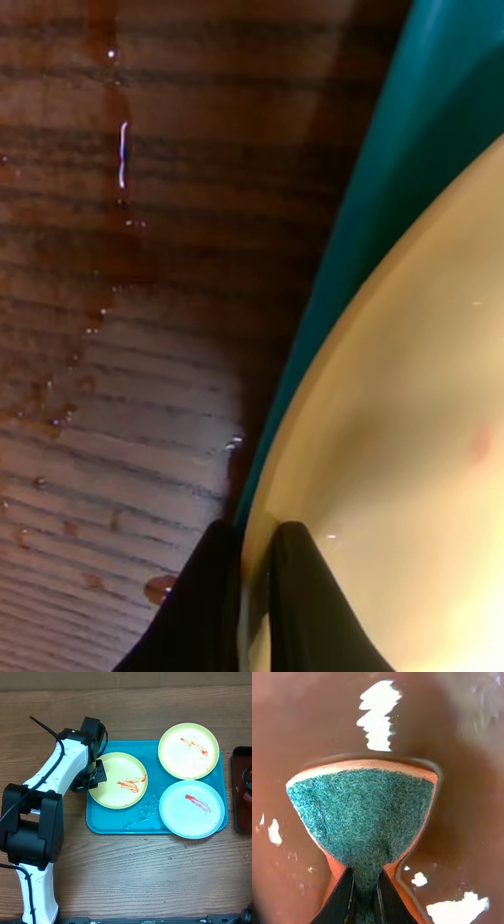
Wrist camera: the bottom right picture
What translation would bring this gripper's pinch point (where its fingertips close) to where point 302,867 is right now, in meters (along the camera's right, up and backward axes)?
(-0.031, 0.000, -0.015)

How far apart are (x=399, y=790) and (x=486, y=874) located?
0.187ft

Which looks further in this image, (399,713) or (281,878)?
(281,878)

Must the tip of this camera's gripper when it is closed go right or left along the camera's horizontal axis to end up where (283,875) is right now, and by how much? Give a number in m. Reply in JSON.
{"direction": "left", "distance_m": 0.042}

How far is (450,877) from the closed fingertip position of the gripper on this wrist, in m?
0.038

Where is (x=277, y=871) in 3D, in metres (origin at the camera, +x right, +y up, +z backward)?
(-0.051, -0.037, -0.111)

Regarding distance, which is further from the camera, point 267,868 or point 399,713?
point 267,868

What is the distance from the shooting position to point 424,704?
0.296 ft

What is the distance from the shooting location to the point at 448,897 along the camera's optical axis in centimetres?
10.3

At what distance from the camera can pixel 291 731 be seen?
10.0cm

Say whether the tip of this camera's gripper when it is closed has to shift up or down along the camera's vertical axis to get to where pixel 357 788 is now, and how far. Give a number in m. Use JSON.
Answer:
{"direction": "up", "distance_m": 0.038}

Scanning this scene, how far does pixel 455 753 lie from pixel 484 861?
0.048 meters

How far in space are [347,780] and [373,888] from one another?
3.8 cm

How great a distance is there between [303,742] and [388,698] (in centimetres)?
4.1

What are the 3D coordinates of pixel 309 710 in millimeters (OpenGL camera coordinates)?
(-30, 38, -97)

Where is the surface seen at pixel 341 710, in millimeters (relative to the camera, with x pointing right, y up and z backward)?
(-15, 37, -94)

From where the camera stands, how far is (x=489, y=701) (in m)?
0.095

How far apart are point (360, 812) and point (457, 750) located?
46 millimetres

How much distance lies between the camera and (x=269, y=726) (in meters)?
0.101

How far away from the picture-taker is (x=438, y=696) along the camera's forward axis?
9.2 cm

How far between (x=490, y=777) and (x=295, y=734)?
0.281ft

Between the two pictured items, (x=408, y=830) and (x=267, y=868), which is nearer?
(x=408, y=830)

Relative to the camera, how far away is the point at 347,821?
0.081 meters

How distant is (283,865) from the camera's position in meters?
0.110

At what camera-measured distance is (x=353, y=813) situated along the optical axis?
0.263 feet
